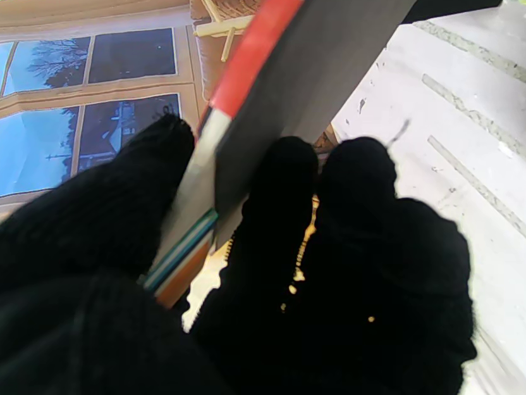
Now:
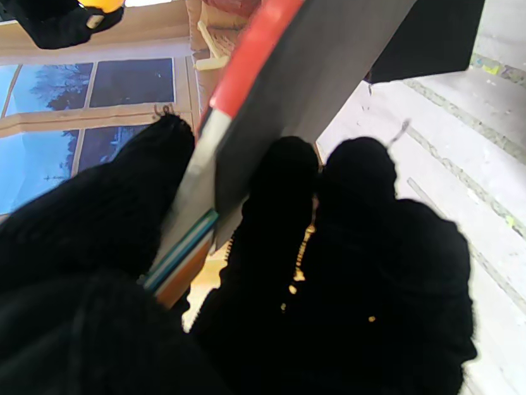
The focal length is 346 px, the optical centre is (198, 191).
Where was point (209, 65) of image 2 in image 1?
[210, 30]
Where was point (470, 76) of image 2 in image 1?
[504, 13]
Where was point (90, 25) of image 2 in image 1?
moved
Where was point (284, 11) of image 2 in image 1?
moved
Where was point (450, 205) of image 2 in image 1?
[477, 162]
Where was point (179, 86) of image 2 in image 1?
[181, 57]
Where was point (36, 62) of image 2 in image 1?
[32, 38]
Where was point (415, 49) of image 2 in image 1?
out of view
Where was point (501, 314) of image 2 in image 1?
out of view
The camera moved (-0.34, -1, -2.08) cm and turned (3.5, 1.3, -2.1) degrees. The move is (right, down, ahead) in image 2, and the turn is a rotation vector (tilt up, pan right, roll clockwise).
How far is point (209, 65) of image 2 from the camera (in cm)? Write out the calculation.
In image 1: (210, 30)
Lens distortion: small
Corrected for the turn = (210, 30) rotated by (-3.5, -1.3, 2.1) degrees = (207, 56)
Shift in y = 56 − 65 = -9 px, too small to triangulate
Depth ≈ 64.9 cm
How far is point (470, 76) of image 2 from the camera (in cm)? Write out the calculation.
In image 1: (504, 13)
Lens distortion: too large to triangulate
Depth ≈ 25.0 cm
